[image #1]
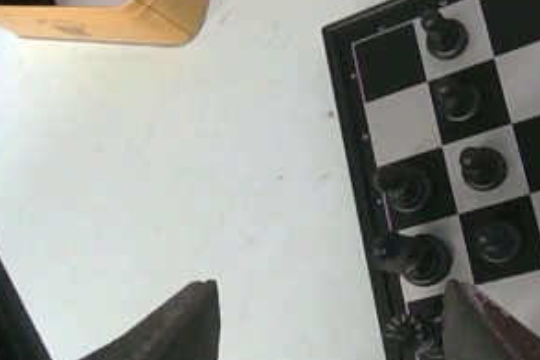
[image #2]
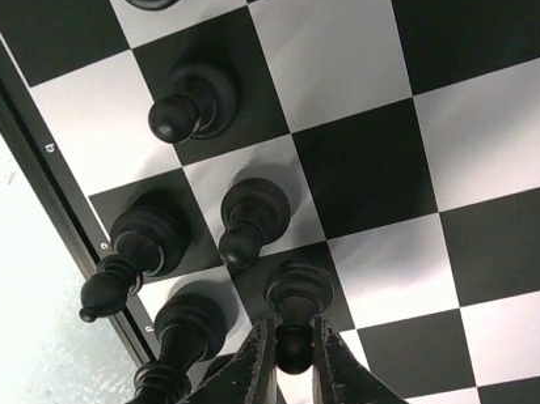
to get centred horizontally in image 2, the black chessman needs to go right.
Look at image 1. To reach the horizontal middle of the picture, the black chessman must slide left.
